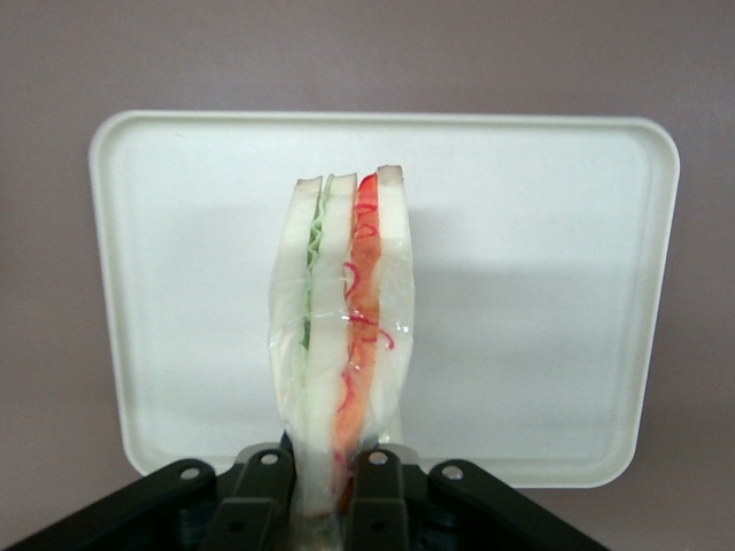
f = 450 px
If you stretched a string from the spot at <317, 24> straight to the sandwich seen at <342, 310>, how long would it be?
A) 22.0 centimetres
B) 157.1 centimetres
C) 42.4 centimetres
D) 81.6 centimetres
A)
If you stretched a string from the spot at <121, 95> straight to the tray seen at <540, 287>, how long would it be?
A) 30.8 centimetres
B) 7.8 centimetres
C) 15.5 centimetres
A)
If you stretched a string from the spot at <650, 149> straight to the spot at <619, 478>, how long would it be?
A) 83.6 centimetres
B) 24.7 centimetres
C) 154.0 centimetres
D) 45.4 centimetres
B)
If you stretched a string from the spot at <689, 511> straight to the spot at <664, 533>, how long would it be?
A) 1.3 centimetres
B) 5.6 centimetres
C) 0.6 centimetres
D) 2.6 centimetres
D)
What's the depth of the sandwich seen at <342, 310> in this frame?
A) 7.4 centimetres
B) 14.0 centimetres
B)
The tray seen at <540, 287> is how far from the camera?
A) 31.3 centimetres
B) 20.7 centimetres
A)
